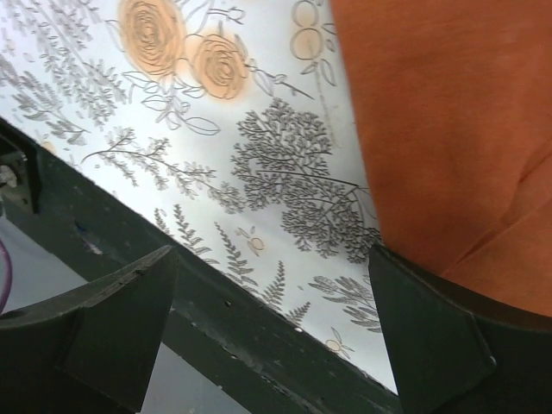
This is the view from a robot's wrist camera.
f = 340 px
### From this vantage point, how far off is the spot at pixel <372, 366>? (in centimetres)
About 18.7 centimetres.

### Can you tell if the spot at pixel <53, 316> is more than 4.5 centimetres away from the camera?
Yes

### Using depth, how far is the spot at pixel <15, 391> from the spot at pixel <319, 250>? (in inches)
Just about 5.0 inches.

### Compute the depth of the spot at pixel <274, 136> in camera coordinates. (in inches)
6.0 inches.

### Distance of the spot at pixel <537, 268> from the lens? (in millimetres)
About 115 millimetres from the camera.

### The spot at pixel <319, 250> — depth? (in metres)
Depth: 0.168 metres.

